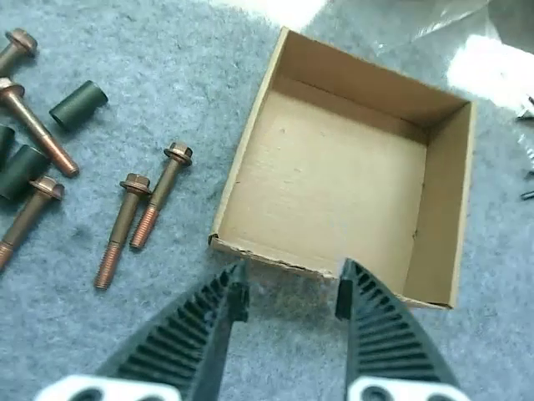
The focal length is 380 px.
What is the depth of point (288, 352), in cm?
24.9
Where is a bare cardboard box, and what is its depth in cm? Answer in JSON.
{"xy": [350, 184], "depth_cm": 28.4}
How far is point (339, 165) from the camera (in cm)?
28.6
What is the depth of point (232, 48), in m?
0.294
